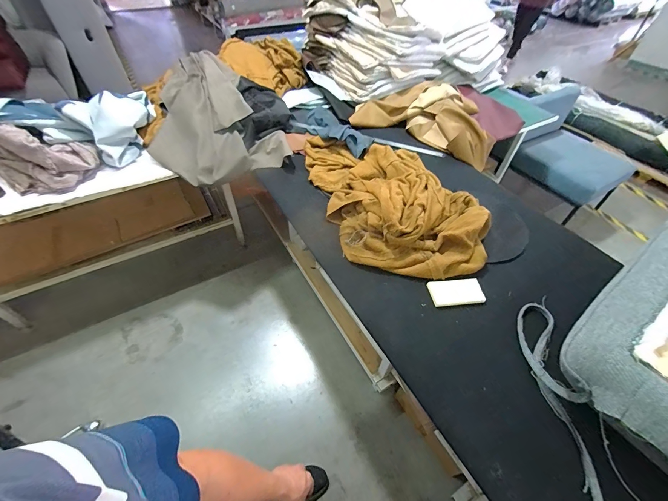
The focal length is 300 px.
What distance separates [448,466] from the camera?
1219mm

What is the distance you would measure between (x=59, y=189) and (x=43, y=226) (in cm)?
53.8

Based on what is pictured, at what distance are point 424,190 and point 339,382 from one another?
40.64 inches

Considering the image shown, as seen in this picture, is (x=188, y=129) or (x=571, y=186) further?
(x=571, y=186)

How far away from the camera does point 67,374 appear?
1.421 m

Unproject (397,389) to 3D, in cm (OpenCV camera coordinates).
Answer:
(30.3, 66.9, 143.8)

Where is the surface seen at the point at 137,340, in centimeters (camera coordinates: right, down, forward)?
(-103.0, 47.2, 157.0)

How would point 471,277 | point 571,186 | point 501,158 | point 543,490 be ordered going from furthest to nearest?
point 501,158
point 571,186
point 471,277
point 543,490

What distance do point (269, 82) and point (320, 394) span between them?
5.624ft

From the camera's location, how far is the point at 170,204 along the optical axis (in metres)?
1.726

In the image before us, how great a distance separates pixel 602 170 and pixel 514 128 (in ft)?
2.990

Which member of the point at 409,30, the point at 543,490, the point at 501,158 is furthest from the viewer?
the point at 501,158

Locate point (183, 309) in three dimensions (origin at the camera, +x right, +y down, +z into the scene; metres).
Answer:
(-0.873, 0.344, 1.735)

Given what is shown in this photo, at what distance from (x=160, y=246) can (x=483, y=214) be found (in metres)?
1.629

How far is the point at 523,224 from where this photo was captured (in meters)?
1.211

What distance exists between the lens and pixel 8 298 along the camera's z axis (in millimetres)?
1361

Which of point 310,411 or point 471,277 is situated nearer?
point 471,277

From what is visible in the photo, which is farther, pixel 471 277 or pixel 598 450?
pixel 471 277

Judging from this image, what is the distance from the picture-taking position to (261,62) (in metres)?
1.715

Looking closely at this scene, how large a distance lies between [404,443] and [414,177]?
1132 millimetres

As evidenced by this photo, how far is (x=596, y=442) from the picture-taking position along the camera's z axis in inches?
27.49

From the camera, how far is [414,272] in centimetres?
103.2

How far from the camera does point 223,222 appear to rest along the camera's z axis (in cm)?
180.1
